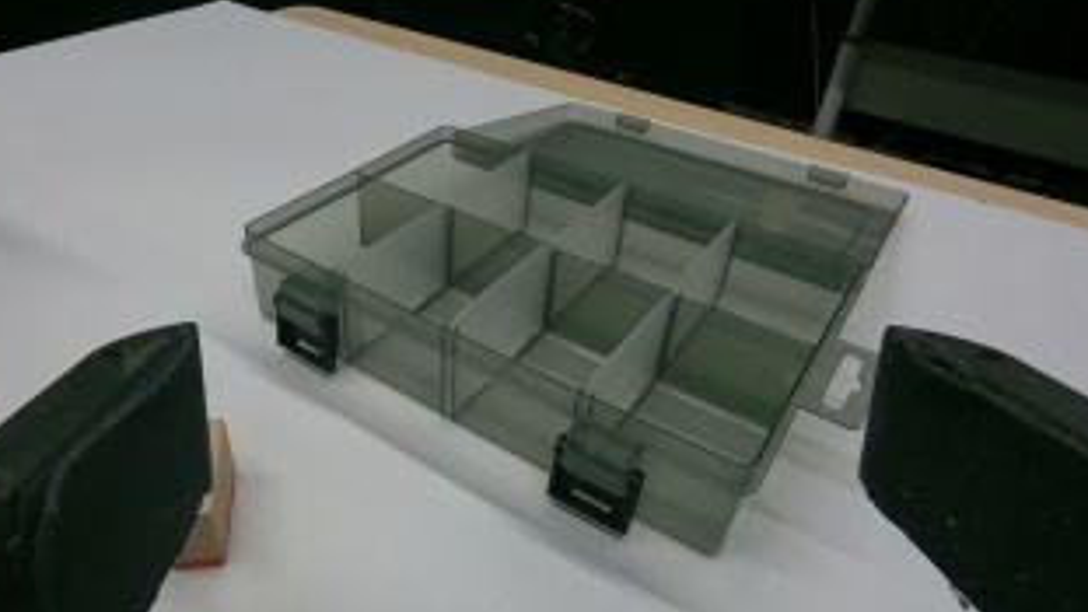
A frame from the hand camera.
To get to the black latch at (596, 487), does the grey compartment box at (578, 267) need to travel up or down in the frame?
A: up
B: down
B: down
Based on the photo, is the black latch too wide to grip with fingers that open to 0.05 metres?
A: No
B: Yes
A: No
